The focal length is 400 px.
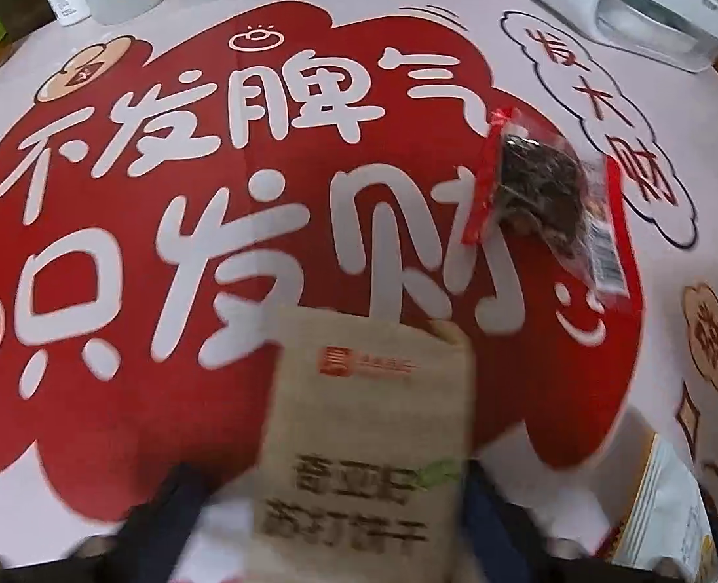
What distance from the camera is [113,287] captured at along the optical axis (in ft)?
0.43

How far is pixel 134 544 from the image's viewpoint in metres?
0.06

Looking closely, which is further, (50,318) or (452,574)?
(50,318)

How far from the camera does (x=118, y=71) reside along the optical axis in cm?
18.9

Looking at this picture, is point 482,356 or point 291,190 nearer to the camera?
point 482,356

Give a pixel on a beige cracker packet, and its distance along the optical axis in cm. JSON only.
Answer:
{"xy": [360, 476], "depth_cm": 9.9}

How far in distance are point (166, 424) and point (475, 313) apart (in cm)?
10.9

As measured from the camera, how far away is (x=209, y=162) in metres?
0.15

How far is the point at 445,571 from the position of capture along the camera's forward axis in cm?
9.4

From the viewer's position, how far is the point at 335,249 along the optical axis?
0.14m

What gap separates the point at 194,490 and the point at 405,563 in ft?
0.20

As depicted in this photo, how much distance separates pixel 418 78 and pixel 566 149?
8.2 centimetres

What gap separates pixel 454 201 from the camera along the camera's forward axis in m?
0.15

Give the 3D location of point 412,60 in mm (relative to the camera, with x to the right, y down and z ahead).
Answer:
(31, -128, 195)

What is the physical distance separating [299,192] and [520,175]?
0.08 metres

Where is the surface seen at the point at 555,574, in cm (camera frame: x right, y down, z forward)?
(4.2, 5.4, 6.0)

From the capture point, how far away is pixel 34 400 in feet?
0.36
